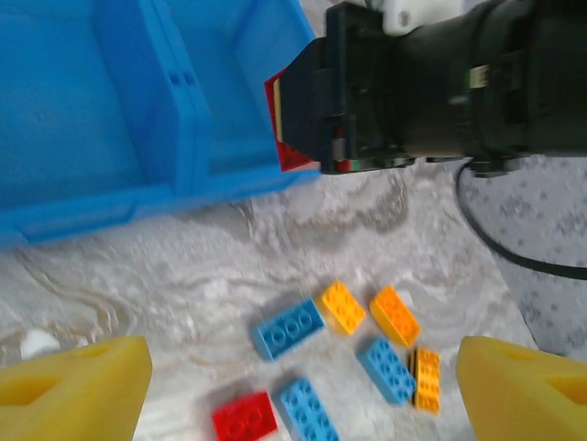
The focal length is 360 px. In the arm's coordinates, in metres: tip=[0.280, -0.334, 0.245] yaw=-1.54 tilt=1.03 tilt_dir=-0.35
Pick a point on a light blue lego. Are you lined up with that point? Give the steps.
Light blue lego: pixel (306, 418)
Going straight down, the gripper lands at: (144, 388)
Offset right in the picture ≈ 0.128 m
Offset up in the picture ≈ -0.020 m
Picture right, in the arm's axes = (cos(yaw), sin(yaw)) = (cos(-1.54), sin(-1.54)) = (0.031, -1.000)
Picture up, in the arm's axes = (-sin(yaw), cos(yaw)) = (1.000, 0.031)
Move = offset right × picture right + offset up × picture up = 0.128 × (0.031, -1.000) + (-0.020) × (1.000, 0.031) = (-0.016, -0.129) m
Target = tip + move = (0.280, -0.334) + (-0.016, -0.129) = (0.264, -0.463) m
Distance to move = √((-0.016)² + (-0.129)²) = 0.130 m
Lined up (within 0.02 m)? 0.130 ≥ 0.02, so no
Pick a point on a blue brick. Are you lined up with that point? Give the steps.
Blue brick: pixel (282, 333)
Going straight down, the gripper lands at: (144, 388)
Offset right in the picture ≈ 0.101 m
Offset up in the picture ≈ 0.047 m
Picture right, in the arm's axes = (cos(yaw), sin(yaw)) = (cos(-1.54), sin(-1.54)) = (0.031, -1.000)
Picture up, in the arm's axes = (-sin(yaw), cos(yaw)) = (1.000, 0.031)
Move = offset right × picture right + offset up × picture up = 0.101 × (0.031, -1.000) + 0.047 × (1.000, 0.031) = (0.050, -0.100) m
Target = tip + move = (0.280, -0.334) + (0.050, -0.100) = (0.330, -0.434) m
Distance to move = √(0.050² + (-0.100)²) = 0.112 m
Lined up (within 0.02 m)? 0.112 ≥ 0.02, so no
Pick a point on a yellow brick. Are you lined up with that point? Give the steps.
Yellow brick: pixel (339, 308)
Going straight down, the gripper lands at: (144, 388)
Offset right in the picture ≈ 0.165 m
Offset up in the picture ≈ 0.076 m
Picture right, in the arm's axes = (cos(yaw), sin(yaw)) = (cos(-1.54), sin(-1.54)) = (0.031, -1.000)
Picture up, in the arm's axes = (-sin(yaw), cos(yaw)) = (1.000, 0.031)
Move = offset right × picture right + offset up × picture up = 0.165 × (0.031, -1.000) + 0.076 × (1.000, 0.031) = (0.081, -0.163) m
Target = tip + move = (0.280, -0.334) + (0.081, -0.163) = (0.361, -0.497) m
Distance to move = √(0.081² + (-0.163)²) = 0.182 m
Lined up (within 0.02 m)? 0.182 ≥ 0.02, so no
